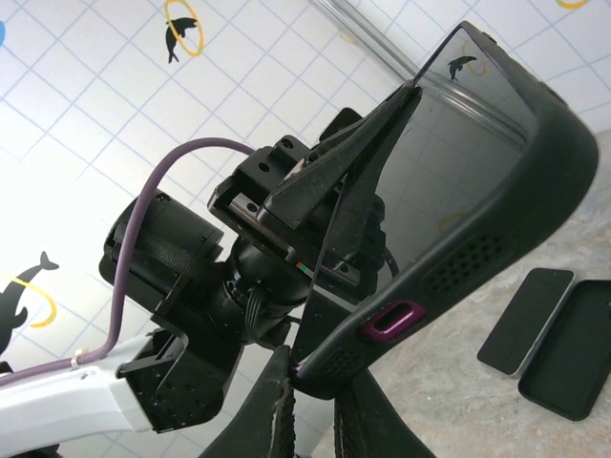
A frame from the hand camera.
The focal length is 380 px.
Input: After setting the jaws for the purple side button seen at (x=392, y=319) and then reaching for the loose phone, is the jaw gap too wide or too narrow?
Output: too narrow
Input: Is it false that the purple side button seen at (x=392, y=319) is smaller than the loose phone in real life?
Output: no
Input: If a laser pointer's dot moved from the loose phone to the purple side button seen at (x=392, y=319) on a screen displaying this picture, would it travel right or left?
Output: left
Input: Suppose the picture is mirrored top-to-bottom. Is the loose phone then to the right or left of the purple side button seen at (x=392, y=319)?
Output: right
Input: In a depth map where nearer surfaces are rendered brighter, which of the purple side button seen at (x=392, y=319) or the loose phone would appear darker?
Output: the loose phone
